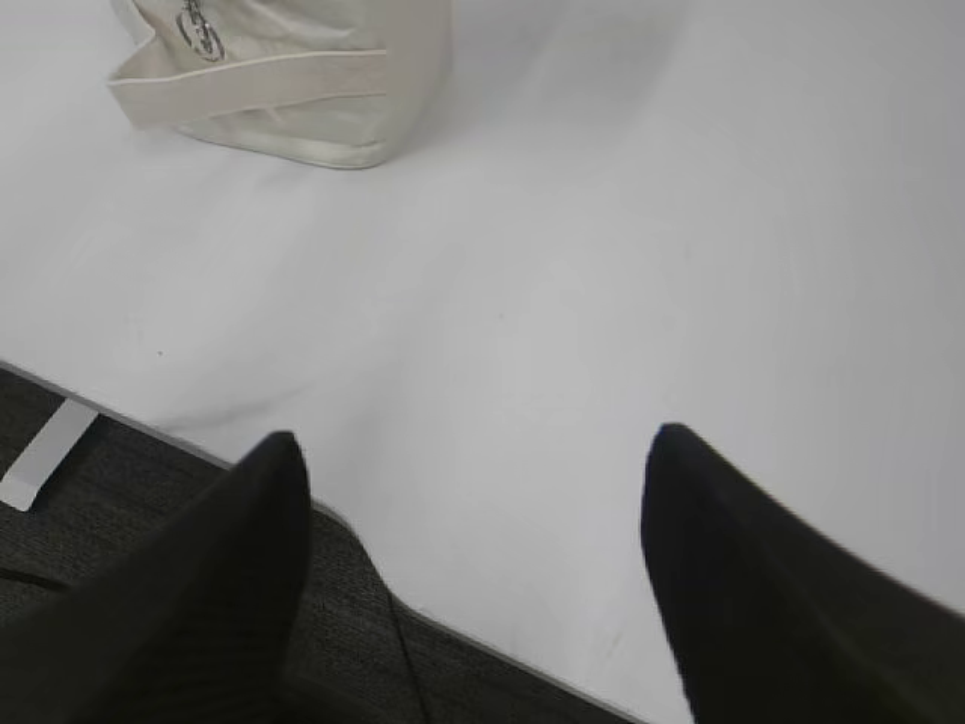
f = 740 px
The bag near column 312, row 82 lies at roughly 373 millimeters from the camera.
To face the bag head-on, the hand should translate 77 millimeters left and 34 millimeters up.
